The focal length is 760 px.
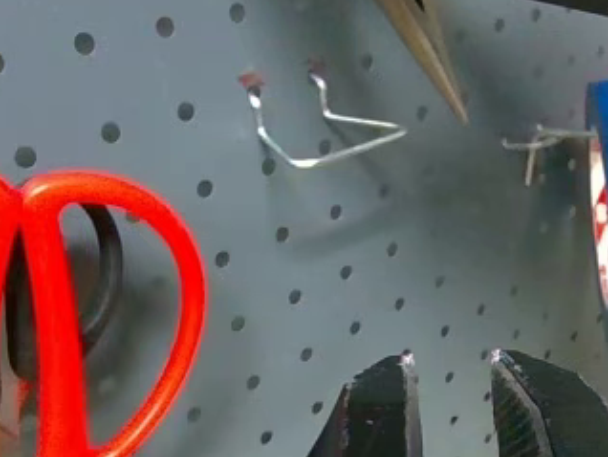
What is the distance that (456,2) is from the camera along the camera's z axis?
291 mm

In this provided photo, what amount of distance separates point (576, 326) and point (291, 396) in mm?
186

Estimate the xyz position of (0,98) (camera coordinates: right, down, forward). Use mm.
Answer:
(-77, -32, 204)

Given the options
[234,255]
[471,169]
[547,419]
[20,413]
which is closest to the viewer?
[547,419]

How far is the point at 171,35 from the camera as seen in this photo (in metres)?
0.23

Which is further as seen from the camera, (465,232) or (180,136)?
(465,232)

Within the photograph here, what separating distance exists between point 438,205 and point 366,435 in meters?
0.24

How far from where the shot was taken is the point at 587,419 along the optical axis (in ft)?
0.25

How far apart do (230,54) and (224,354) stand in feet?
0.32

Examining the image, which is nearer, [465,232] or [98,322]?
[98,322]

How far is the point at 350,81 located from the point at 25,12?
10.6 cm

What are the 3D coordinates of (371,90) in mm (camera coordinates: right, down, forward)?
(24, -48, 273)

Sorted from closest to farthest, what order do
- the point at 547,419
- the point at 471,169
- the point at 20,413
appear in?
the point at 547,419
the point at 20,413
the point at 471,169

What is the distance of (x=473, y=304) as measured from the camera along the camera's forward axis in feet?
1.09

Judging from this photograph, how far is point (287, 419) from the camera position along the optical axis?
0.918 ft

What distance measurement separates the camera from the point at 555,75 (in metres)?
0.34

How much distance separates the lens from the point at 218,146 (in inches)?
9.55

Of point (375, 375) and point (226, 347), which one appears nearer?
point (375, 375)

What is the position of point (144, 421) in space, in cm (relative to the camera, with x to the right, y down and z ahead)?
(-4.7, 5.7, 22.0)

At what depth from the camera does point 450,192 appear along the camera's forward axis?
0.31 metres

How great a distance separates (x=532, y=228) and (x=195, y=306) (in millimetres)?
191

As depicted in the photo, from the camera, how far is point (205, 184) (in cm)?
24.2

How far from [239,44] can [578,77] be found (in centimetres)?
18.0
